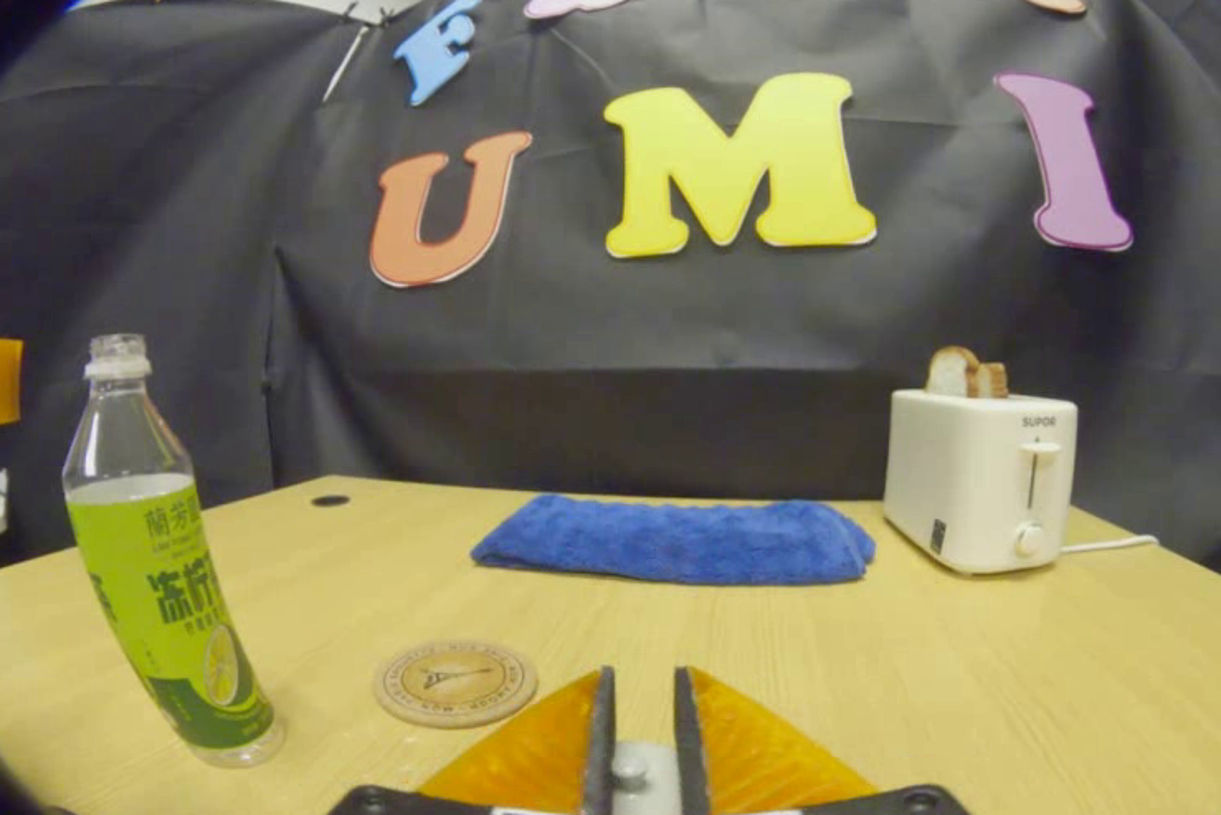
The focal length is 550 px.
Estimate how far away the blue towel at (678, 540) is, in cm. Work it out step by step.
Physical size ~ 37.2 cm
Edge pixels: (488, 536), (875, 546)
Size in pixels = sqrt((875 - 488)**2 + (546 - 536)**2) = 387 px
Depth = focal length * physical size / size in pixels = 550 * 37.2 / 387 = 52.9 cm
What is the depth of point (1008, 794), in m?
0.16
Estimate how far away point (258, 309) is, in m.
0.81
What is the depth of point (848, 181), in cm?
57.5
